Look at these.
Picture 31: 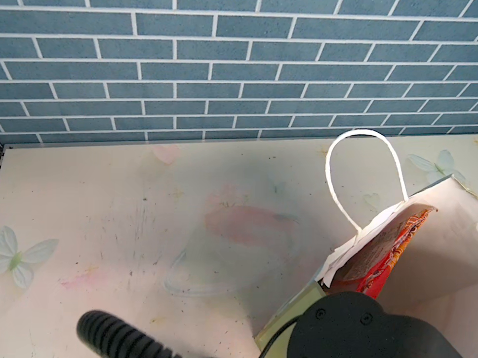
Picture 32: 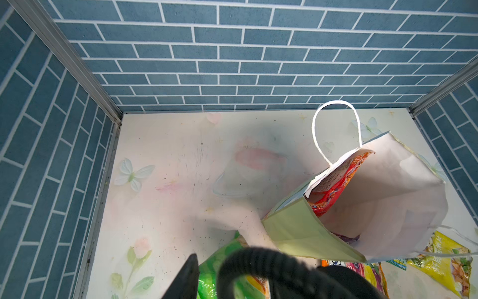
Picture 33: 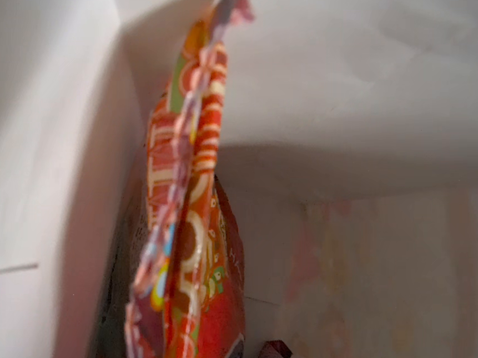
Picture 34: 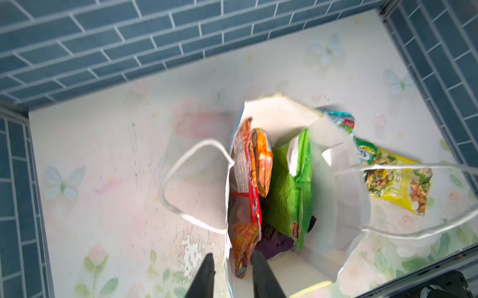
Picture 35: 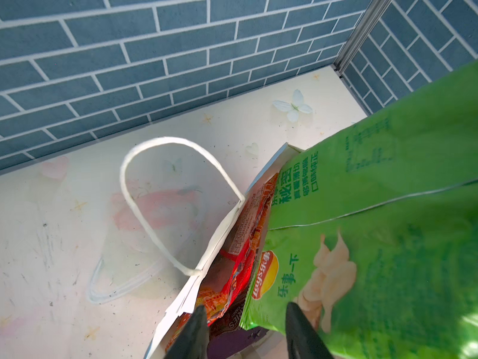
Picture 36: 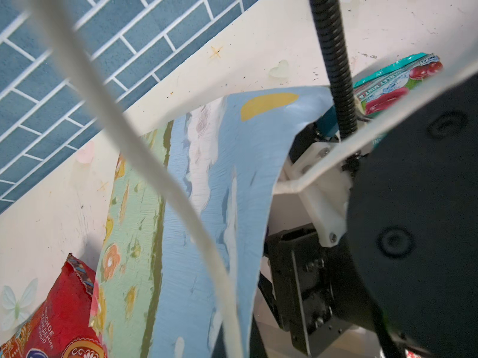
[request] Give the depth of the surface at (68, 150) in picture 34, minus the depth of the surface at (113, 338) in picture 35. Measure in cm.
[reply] 11.8 cm
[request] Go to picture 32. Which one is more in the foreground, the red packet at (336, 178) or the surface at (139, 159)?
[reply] The red packet at (336, 178)
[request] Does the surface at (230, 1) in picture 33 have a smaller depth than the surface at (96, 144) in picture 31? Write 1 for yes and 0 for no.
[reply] 1
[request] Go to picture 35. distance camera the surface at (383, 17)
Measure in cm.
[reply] Roughly 55.8 cm
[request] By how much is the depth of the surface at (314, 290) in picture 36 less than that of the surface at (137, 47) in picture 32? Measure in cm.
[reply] 30.9 cm
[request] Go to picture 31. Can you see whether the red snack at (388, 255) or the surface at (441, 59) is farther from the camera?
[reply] The surface at (441, 59)
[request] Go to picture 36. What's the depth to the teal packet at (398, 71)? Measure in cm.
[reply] Roughly 21.2 cm
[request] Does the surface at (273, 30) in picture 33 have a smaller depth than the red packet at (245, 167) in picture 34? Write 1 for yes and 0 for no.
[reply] 1
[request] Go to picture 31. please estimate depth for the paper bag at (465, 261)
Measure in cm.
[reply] Roughly 41.5 cm
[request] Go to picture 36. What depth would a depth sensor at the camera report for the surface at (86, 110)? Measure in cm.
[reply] Roughly 41.5 cm
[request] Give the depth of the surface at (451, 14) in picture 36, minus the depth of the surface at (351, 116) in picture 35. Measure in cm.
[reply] -31.4 cm
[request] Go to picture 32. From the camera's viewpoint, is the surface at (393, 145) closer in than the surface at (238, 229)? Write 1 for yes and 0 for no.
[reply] 1
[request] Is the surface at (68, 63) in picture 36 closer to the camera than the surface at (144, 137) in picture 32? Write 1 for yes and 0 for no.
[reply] 1
